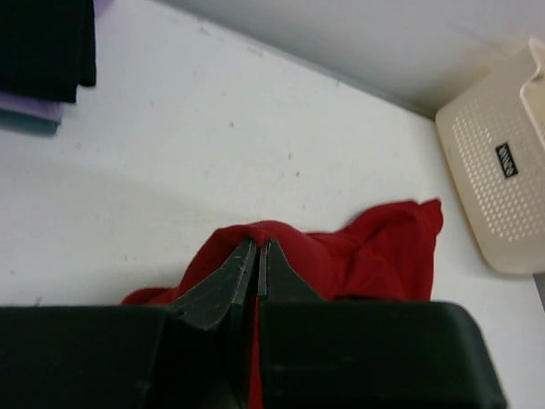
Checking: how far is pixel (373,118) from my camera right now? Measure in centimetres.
60.7
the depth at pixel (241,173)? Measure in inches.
16.8
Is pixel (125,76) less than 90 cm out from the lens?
Yes.
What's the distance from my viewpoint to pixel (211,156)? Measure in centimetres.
41.6
